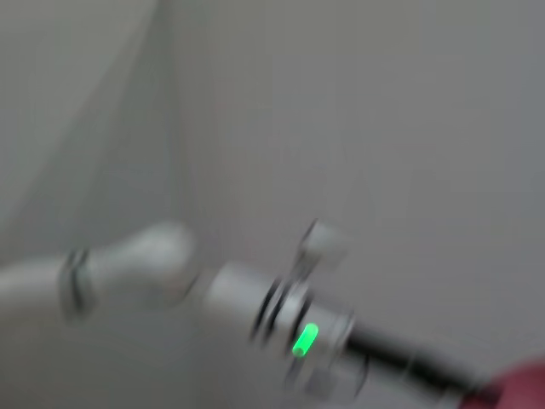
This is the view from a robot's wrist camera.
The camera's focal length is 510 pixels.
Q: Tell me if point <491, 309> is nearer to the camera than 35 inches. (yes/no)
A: yes
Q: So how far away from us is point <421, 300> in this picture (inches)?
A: 29.1 inches
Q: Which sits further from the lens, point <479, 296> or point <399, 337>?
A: point <399, 337>
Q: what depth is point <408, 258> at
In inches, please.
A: 29.6 inches
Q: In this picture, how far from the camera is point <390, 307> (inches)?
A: 30.9 inches
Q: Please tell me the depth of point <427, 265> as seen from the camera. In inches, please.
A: 28.6 inches
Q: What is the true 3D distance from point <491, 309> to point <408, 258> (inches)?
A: 5.4 inches
